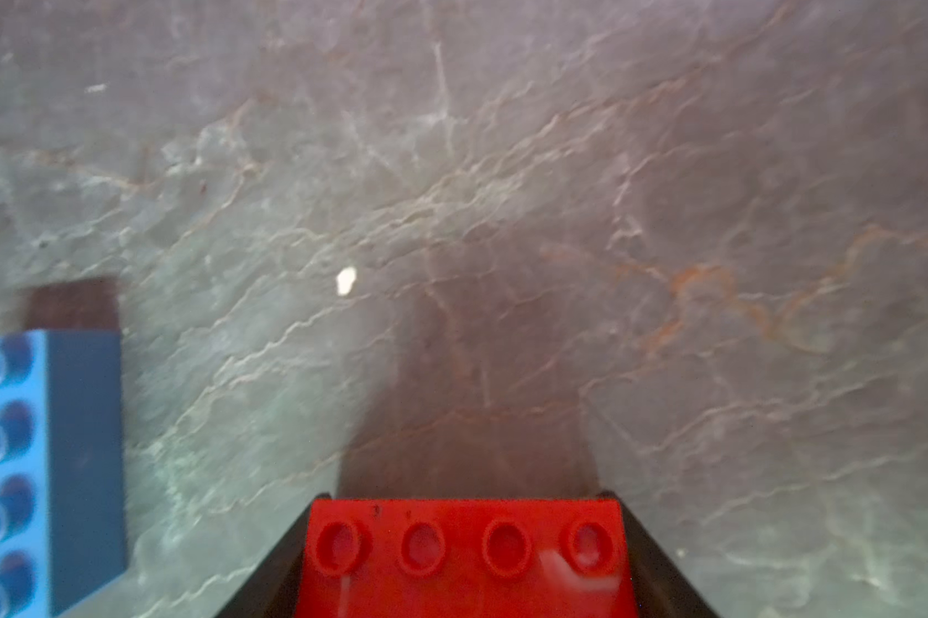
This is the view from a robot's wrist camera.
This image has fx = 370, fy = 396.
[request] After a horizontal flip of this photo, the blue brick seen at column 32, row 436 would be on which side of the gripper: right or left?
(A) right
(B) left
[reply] A
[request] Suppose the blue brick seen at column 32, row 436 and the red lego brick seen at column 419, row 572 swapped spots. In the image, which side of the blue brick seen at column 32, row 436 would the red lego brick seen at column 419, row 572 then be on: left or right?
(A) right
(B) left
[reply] B
